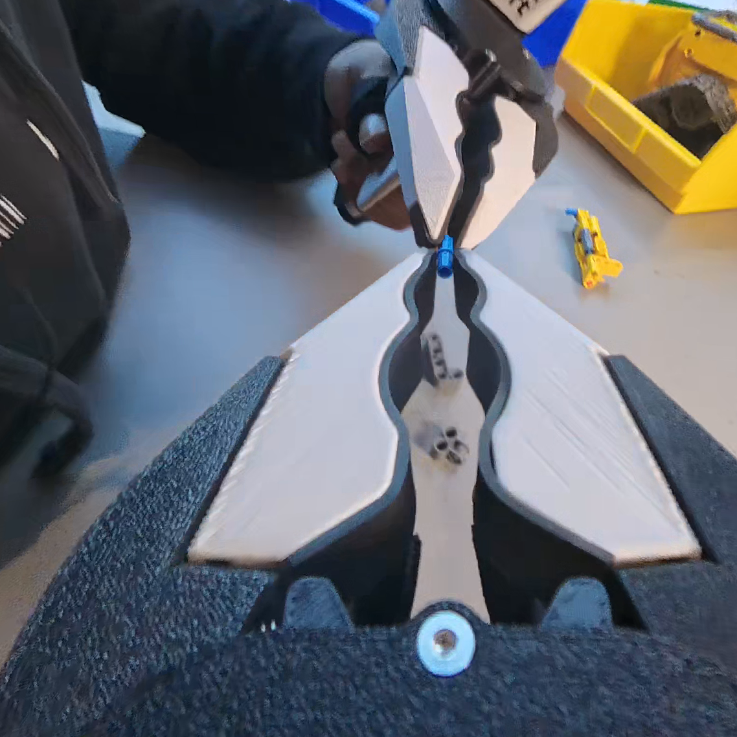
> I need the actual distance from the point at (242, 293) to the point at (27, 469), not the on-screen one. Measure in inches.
4.6 inches
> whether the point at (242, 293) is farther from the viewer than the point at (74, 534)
Yes
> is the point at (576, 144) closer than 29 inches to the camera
Yes
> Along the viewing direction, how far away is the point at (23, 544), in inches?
8.3 inches
